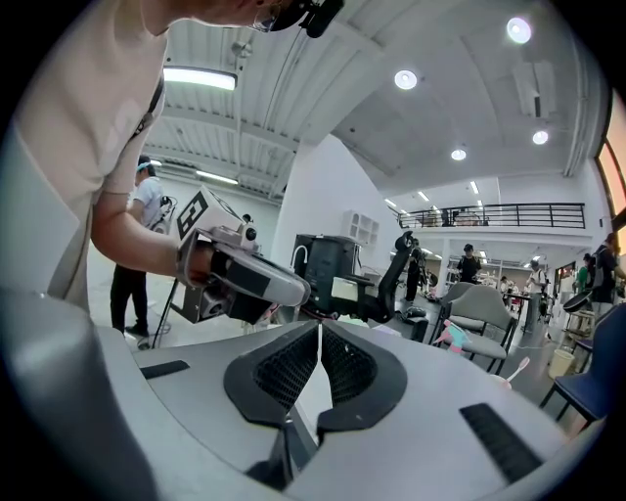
the point at (410,236) distance from lens (meters): 1.15
distance from camera to the point at (305,224) (meters): 2.78
the point at (295,371) range from camera (meters): 0.08
which farther the point at (260,191) or the point at (375,170): point at (375,170)
the point at (418,214) vs the point at (294,222) depth delta (meters): 4.24
distance between the point at (305,224) and the point at (418,214) (meters): 6.15
